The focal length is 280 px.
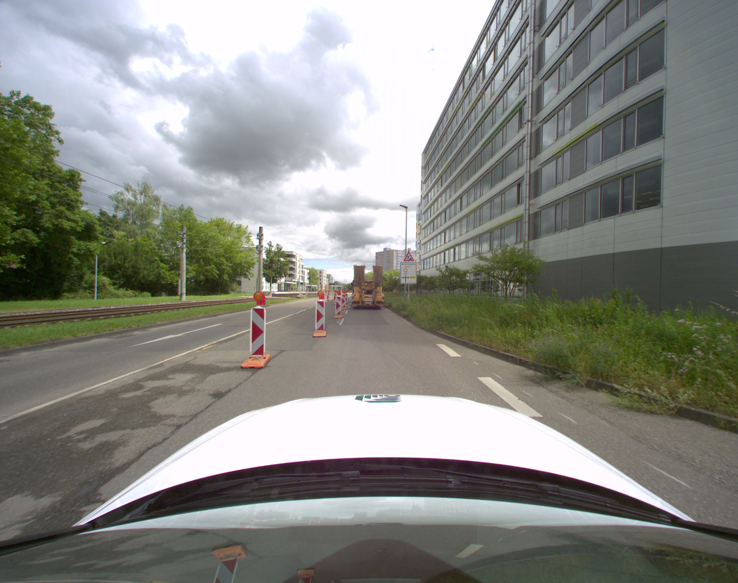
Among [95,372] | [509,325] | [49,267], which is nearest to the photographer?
[95,372]

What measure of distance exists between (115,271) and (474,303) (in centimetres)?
4909

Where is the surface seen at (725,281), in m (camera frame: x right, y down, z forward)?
(14.67, -0.33, 11.53)

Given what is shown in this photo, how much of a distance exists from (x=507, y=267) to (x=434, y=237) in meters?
38.5

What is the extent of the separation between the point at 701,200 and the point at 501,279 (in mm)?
8705

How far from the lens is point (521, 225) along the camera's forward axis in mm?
23638

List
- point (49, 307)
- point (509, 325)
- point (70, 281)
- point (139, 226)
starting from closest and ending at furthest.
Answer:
point (509, 325) < point (49, 307) < point (70, 281) < point (139, 226)

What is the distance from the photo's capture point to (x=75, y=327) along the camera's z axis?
8856mm

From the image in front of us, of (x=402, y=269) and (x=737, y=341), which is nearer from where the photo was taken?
(x=737, y=341)

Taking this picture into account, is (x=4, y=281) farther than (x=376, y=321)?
Yes

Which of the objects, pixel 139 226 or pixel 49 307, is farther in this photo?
pixel 139 226

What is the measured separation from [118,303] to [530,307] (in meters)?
28.8

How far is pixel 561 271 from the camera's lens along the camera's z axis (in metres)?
19.0

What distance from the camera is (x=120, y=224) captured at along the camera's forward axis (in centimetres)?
4423

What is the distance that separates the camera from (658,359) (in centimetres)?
420

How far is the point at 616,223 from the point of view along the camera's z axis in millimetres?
15140

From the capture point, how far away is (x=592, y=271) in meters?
16.5

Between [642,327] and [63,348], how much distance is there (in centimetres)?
1324

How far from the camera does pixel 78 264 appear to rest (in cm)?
2551

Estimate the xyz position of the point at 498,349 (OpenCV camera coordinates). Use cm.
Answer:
(285, 134, 632)

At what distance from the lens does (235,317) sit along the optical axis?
15059 millimetres

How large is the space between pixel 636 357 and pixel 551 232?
19.0m

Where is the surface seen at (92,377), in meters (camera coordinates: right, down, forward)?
(-4.94, 1.51, 4.84)
